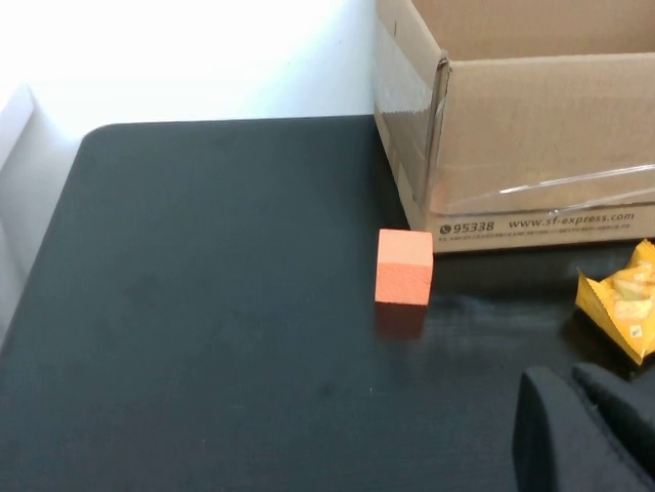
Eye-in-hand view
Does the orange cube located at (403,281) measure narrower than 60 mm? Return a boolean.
True
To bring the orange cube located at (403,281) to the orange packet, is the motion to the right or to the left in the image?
right
